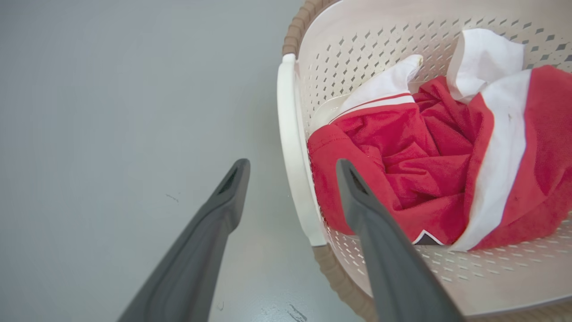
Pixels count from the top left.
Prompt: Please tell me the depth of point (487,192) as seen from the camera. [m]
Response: Looks like 0.154 metres.

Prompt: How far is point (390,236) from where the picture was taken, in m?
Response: About 0.065 metres.

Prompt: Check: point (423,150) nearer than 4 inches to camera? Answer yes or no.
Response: no

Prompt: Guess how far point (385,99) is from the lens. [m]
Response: Approximately 0.194 metres.

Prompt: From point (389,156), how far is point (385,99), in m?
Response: Roughly 0.051 metres in a straight line.

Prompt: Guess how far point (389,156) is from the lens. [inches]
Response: Approximately 7.8 inches.

